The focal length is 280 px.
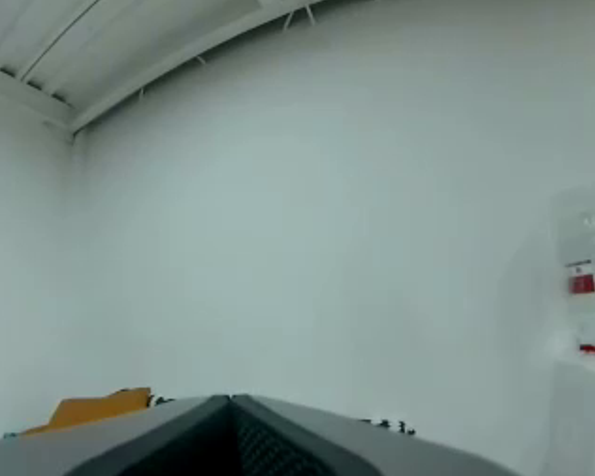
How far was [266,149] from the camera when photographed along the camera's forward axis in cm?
132.9

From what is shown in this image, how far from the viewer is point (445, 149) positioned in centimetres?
109.0

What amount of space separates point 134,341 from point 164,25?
1.910 meters

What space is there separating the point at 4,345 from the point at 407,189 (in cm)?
234.7

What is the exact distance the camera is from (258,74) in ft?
4.734

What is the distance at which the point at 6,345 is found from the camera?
110.6cm

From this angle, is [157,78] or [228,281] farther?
[157,78]

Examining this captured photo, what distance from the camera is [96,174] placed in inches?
68.95

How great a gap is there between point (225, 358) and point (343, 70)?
4.742 ft

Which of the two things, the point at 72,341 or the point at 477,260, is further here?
the point at 72,341

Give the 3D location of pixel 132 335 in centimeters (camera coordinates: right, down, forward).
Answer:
(-90.7, 55.2, 135.7)

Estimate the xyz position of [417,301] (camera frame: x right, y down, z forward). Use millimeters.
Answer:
(435, 222, 1015)

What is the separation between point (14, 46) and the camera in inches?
42.40

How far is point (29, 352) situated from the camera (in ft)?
4.069

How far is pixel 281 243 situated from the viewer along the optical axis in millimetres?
1214

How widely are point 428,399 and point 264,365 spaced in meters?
0.644

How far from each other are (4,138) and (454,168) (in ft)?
8.557

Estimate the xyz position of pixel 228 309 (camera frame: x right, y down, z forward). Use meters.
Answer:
(-0.301, 0.322, 1.223)

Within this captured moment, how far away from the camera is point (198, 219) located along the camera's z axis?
137.1cm

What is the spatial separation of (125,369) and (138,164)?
128.6 centimetres

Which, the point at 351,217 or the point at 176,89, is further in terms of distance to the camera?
the point at 176,89
